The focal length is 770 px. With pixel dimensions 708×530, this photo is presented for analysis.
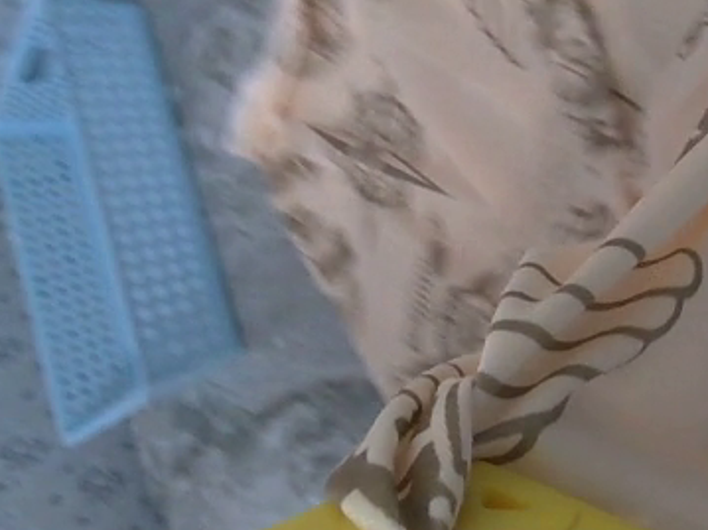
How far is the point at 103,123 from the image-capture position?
60.0 centimetres

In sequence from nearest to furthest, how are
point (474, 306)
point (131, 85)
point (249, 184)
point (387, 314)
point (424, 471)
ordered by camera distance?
point (424, 471) → point (474, 306) → point (387, 314) → point (249, 184) → point (131, 85)

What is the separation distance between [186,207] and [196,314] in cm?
8.6

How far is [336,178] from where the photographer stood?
470 millimetres

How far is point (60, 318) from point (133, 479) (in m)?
0.214

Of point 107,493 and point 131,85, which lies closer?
point 131,85

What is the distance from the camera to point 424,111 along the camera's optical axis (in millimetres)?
396

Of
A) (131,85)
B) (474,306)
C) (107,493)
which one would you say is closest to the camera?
(474,306)

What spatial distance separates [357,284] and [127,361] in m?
0.406

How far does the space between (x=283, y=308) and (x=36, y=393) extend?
45.0 centimetres

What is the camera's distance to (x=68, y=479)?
0.853m

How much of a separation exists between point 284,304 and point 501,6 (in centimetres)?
27.9

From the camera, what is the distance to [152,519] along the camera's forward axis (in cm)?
86.0

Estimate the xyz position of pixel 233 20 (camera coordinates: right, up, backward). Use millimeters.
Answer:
(-84, 173, -543)

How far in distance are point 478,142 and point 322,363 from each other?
21.2cm

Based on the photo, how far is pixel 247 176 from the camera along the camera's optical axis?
0.560 metres

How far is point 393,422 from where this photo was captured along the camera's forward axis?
0.278 ft

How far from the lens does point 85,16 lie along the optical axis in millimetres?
621

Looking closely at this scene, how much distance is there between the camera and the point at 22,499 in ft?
2.709

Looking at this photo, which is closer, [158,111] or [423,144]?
[423,144]

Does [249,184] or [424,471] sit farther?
[249,184]

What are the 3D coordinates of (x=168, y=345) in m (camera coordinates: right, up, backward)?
(-0.131, -0.057, -0.573)

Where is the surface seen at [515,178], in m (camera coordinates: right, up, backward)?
(0.075, 0.040, -0.352)
